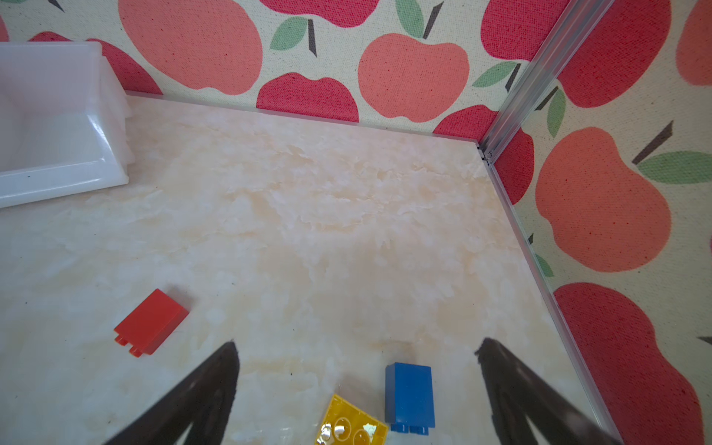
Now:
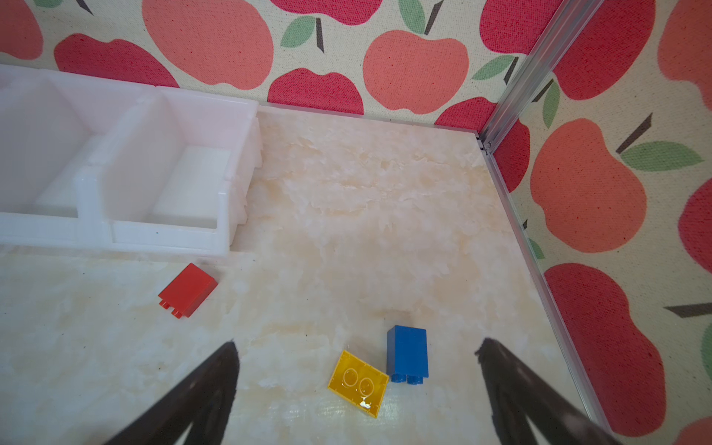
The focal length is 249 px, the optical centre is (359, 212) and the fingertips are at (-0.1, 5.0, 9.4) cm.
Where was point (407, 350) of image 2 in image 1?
[409, 392]
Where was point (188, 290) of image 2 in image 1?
[151, 321]
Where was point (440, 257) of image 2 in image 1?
[444, 278]
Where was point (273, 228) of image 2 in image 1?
[257, 246]
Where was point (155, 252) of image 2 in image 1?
[117, 274]
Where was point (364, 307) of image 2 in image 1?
[359, 338]
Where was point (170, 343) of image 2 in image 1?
[125, 389]
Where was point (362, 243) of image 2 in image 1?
[357, 261]
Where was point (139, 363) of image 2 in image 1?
[85, 416]
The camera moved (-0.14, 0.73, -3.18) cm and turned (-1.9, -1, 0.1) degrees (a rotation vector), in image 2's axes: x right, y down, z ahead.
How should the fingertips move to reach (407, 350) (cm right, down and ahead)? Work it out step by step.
In image 1: (409, 392)
Lens distortion: small
With the camera's turn undone = (409, 392) rotated by (1.9, 1, -0.1) degrees = (413, 380)
Parallax in y = 380 − 350 = 30 px
Pixels from centre = 380 − 212 = 168 px
Depth = (focal length × move down − pixels from centre × move ahead) / parallax = (249 × 0.73 − 168 × (-3.18)) / 30 = (181.77 − (-534.24)) / 30 = 716.01 / 30 = 23.9 cm
Right of the camera ≈ 4.6 cm
Down from the camera ≈ 12.4 cm
From the fingertips = (right, down, depth) − fingertips = (4.6, 12.4, 23.9) − (-0.1, 5.0, 9.4) = (4.7, 7.4, 14.5) cm
Between the fingers? no
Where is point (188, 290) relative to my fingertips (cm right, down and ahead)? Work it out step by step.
In image 1: (151, 321)
Lens distortion: small
With the camera's turn undone = (151, 321) rotated by (1.9, 1, -0.1) degrees = (161, 310)
Parallax in x = 161 − 188 = -27 px
Pixels from centre = 161 − 359 = -198 px
Depth = (focal length × move right − pixels from centre × move ahead) / parallax = (249 × (-0.14) − (-198) × (-3.18)) / (-27) = (-34.86 − 629.64) / (-27) = -664.5 / (-27) = 24.6 cm
Right of the camera ≈ -16.9 cm
Down from the camera ≈ 7.2 cm
From the fingertips = (right, down, depth) − fingertips = (-16.9, 7.2, 24.6) − (-0.1, 5.0, 9.4) = (-16.8, 2.2, 15.2) cm
Between the fingers? no
